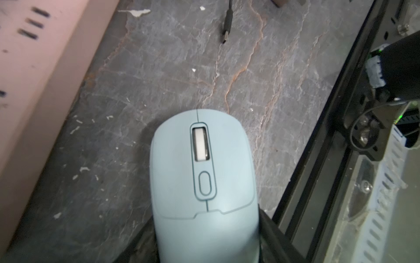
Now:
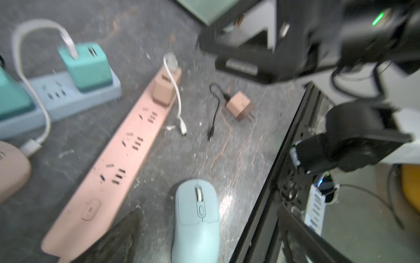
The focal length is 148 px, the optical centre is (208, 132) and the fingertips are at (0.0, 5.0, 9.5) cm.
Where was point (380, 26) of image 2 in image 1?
out of view
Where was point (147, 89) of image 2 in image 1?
out of view
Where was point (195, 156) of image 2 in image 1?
[196, 71]
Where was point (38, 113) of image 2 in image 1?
out of view
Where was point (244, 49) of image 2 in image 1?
out of view
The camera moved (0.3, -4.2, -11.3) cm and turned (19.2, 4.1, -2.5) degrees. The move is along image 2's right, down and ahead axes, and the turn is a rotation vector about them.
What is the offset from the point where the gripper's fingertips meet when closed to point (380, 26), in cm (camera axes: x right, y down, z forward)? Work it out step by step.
In image 1: out of view, so can't triangulate
Depth ≈ 11.5 cm
Right of the camera ≈ 13.4 cm
Down from the camera ≈ -7.7 cm
Offset = (right, down, depth) - fingertips = (13.4, -7.7, 11.5) - (0.0, 5.0, 9.5) = (13.4, -12.7, 2.0) cm
Between the fingers? no
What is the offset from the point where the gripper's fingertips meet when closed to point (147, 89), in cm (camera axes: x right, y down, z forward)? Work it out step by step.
In image 1: out of view, so can't triangulate
Depth ≈ 23.0 cm
Right of the camera ≈ -9.5 cm
Down from the camera ≈ -6.2 cm
Offset = (right, down, depth) - fingertips = (-9.5, -6.2, 23.0) - (0.0, 5.0, 9.5) = (-9.5, -11.2, 13.5) cm
Between the fingers? no
